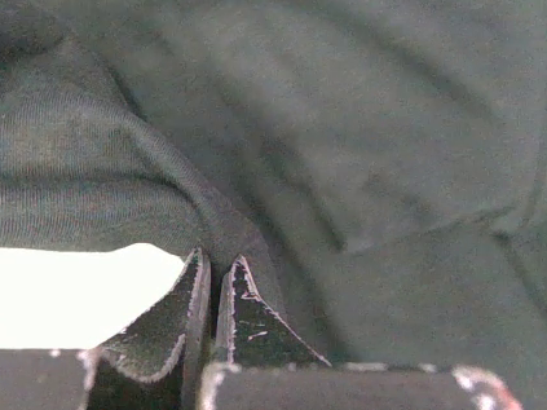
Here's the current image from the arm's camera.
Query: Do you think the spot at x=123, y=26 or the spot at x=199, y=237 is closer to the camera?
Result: Looks like the spot at x=199, y=237.
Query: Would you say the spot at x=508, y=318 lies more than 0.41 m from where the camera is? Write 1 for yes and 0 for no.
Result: 0
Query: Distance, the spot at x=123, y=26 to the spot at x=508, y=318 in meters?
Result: About 0.236 m.
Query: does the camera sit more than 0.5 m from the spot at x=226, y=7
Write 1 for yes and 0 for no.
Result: 0
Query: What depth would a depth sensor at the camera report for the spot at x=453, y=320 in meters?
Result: Somewhere near 0.263 m.
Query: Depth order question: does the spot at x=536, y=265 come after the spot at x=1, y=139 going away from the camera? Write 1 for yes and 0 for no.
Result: 1
